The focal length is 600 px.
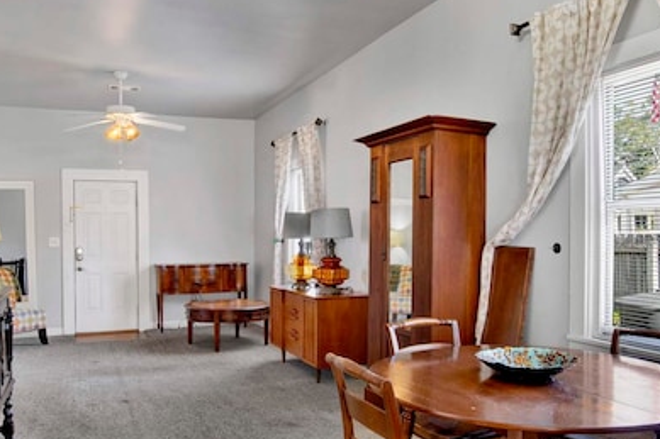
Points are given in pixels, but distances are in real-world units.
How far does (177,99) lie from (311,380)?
3.81 m

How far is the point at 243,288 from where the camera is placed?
26.1 feet

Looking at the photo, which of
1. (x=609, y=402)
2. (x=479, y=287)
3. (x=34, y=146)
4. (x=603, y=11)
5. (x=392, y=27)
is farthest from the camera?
(x=34, y=146)

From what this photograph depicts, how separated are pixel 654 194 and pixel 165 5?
10.9ft

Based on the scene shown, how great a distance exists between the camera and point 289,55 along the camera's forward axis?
5.45 metres

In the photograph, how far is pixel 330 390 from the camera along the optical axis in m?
4.77

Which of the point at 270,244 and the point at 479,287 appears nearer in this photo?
the point at 479,287

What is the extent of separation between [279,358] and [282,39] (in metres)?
3.05

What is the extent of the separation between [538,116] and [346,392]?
1940 millimetres

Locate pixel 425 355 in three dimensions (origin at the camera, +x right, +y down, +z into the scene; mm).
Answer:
(412, 590, 2589)

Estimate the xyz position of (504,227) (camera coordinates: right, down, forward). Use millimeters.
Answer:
(998, 50, 3422)

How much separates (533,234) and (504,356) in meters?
1.23

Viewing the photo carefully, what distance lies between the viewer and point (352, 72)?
218 inches

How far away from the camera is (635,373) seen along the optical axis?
2.24 metres

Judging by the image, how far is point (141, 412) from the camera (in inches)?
165

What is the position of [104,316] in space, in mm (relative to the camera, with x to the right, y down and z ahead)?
(-2915, 1252, 7726)

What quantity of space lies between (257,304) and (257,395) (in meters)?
2.09

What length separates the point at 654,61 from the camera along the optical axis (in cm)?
272

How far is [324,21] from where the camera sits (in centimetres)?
461

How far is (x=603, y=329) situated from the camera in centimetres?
298

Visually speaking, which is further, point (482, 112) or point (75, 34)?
point (75, 34)

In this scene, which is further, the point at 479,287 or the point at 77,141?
the point at 77,141

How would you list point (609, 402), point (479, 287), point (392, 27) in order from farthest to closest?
point (392, 27) > point (479, 287) > point (609, 402)
